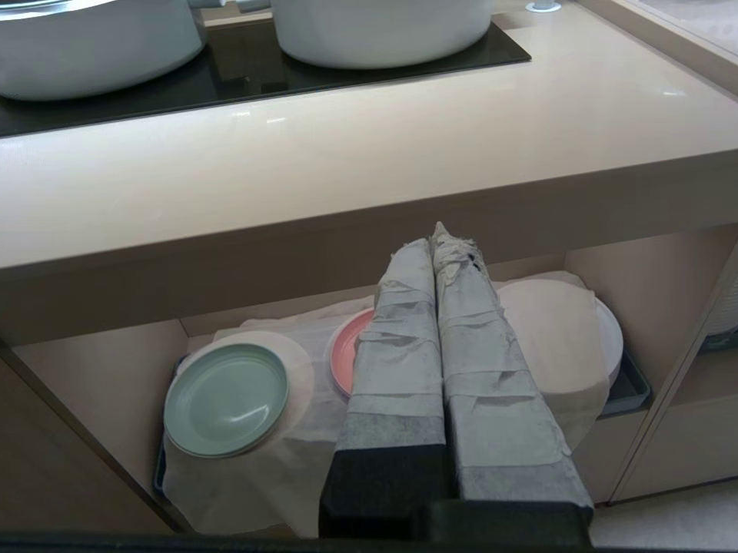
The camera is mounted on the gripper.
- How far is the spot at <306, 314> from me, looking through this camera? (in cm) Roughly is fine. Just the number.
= 94
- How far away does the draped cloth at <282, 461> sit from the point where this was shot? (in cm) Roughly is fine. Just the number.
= 73
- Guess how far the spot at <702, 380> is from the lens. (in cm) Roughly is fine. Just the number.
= 80
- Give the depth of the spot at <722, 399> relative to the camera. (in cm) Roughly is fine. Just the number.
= 79
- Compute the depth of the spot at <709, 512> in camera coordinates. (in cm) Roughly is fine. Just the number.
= 101
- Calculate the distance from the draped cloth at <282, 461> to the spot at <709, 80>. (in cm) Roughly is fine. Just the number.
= 74
